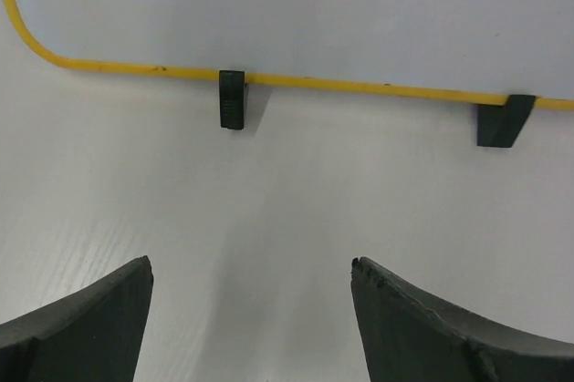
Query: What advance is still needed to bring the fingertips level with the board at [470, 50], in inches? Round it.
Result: 4 in
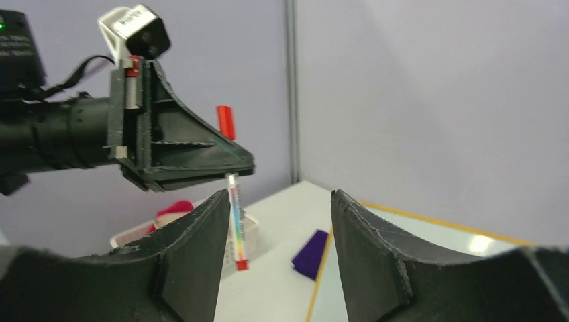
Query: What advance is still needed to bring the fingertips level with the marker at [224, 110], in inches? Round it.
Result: 4 in
